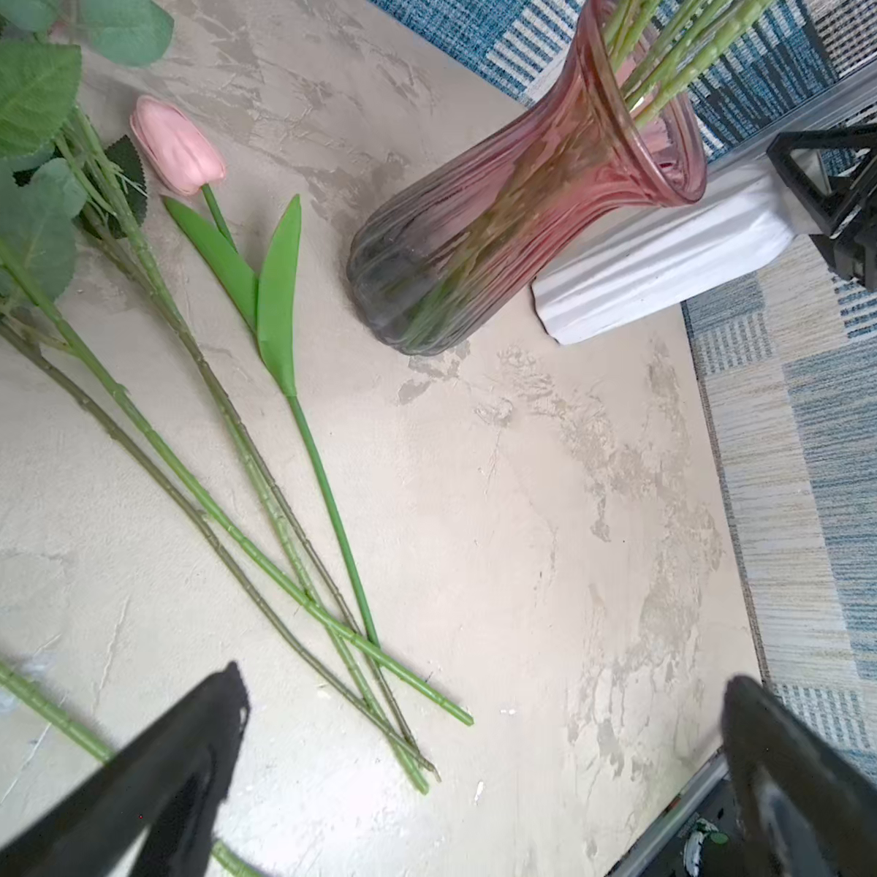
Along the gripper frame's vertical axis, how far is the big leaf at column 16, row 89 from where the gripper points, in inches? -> up: 4.4
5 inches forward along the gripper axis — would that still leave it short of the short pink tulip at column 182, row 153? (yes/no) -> Yes
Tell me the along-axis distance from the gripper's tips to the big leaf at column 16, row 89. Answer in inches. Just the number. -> 6.4
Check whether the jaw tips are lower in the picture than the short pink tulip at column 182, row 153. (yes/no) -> Yes
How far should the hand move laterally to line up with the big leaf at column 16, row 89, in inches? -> left: 7.2
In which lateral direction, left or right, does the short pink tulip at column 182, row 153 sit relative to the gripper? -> left
